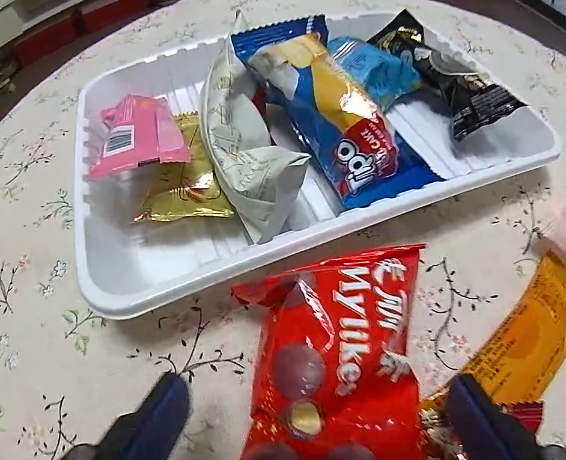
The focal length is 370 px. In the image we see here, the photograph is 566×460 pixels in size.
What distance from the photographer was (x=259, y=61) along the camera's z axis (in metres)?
0.189

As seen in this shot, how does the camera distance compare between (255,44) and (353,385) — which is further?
(255,44)

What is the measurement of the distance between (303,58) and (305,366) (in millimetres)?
149

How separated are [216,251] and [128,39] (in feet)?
1.023

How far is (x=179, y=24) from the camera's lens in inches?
13.52

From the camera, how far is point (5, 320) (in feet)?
0.540

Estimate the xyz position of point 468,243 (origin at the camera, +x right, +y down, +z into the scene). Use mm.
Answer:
(96, 5, 176)

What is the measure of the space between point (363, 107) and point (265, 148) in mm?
50

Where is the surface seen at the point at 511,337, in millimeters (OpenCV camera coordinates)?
(98, 44, 133)

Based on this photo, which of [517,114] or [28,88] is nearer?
[517,114]

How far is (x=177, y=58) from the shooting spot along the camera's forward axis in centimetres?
24.7

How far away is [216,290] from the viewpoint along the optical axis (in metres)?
0.169

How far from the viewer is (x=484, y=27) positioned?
0.337m

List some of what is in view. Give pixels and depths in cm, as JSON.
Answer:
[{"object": "white tray", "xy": [137, 278], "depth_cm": 16.7}, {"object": "orange bar", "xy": [533, 338], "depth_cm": 13.2}]

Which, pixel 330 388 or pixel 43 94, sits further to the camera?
pixel 43 94

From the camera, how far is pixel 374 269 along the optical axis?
12.7cm

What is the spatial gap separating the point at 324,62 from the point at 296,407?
0.519 feet

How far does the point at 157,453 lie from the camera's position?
7.9cm
